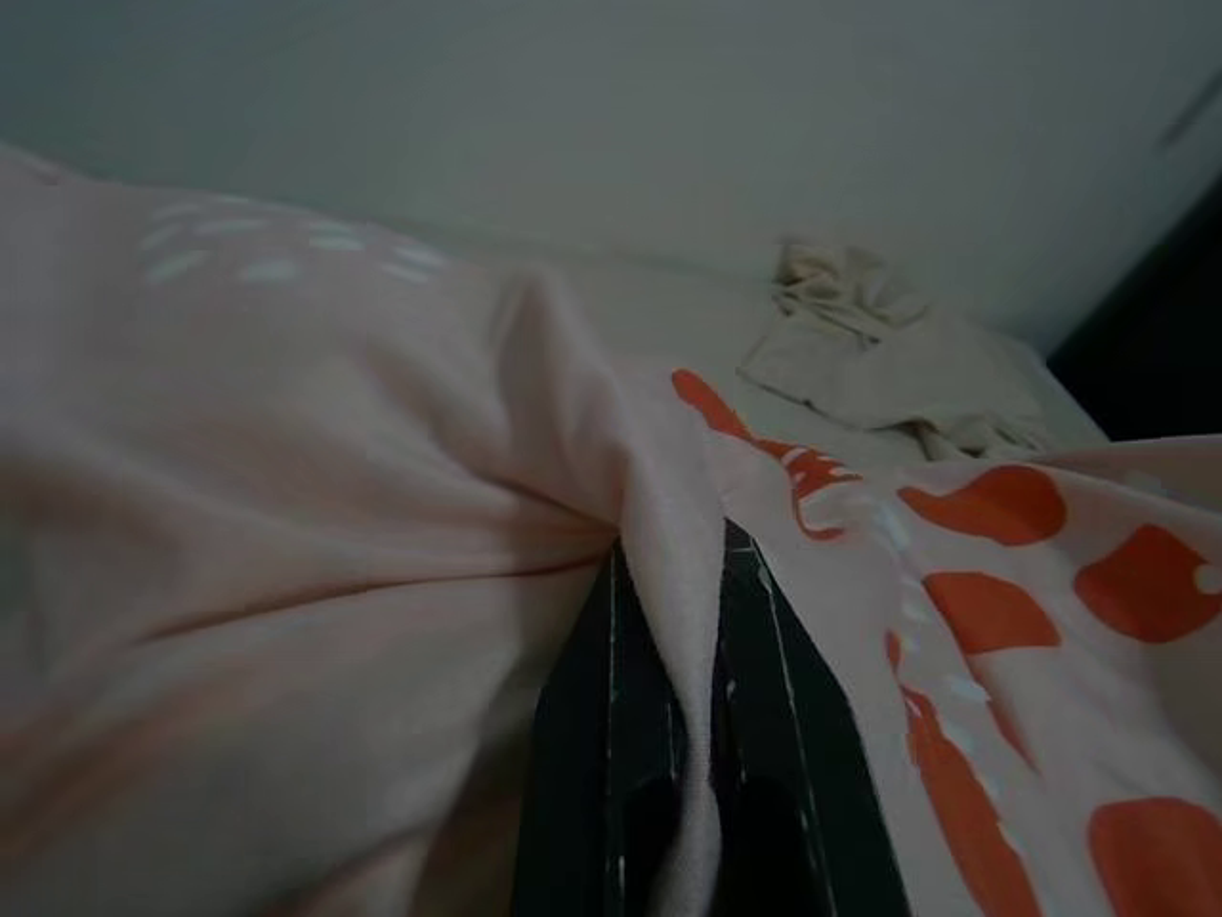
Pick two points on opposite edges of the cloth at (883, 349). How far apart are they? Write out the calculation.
Actual size ≈ 35.4 cm
Edges: (778, 303), (1042, 419)
Size in pixels = √((1042 − 778)² + (419 − 303)²) = 288 px
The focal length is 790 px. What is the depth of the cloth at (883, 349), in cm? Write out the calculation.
Distance = focal length × actual size ÷ size in pixels = 790 × 35.4 ÷ 288 = 97.1 cm
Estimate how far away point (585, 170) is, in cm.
86.0
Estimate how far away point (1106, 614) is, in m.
0.153
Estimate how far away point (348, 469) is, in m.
0.108
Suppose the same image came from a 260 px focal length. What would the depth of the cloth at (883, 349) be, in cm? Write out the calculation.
Distance = focal length × actual size ÷ size in pixels = 260 × 35.4 ÷ 288 = 32.0 cm
